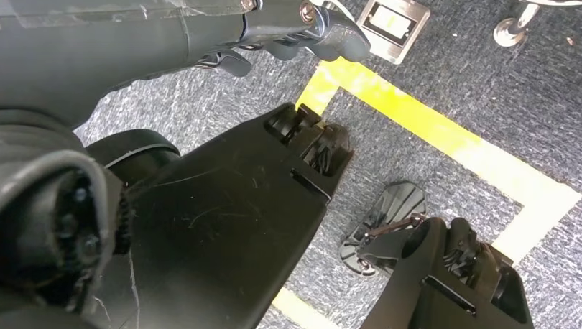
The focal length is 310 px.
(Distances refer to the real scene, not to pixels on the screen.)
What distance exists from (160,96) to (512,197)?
2.852ft

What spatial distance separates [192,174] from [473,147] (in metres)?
0.697

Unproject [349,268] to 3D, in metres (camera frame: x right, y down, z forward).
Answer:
(0.141, 0.250, 0.745)

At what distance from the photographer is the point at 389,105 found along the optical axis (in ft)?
2.312

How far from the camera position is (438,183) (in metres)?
0.700

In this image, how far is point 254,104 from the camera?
0.752m

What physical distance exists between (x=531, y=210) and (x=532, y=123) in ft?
0.630

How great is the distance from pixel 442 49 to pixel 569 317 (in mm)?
674

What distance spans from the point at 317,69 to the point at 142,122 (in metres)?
0.461

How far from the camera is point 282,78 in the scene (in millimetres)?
740

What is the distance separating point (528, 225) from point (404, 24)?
1.736ft

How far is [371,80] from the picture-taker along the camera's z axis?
2.320 ft

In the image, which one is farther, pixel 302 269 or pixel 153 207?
pixel 302 269

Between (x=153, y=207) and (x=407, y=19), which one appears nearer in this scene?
(x=153, y=207)

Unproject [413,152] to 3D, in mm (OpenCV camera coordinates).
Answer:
(281, -27, 704)

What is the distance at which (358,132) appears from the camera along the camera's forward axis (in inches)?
28.30

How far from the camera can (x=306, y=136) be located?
229mm

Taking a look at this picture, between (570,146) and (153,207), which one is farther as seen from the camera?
(570,146)

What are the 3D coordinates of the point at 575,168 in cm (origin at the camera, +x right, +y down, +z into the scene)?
(62.0, 0.9, 65.8)

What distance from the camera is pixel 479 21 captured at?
0.665 meters

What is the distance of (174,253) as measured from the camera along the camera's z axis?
13.5 cm
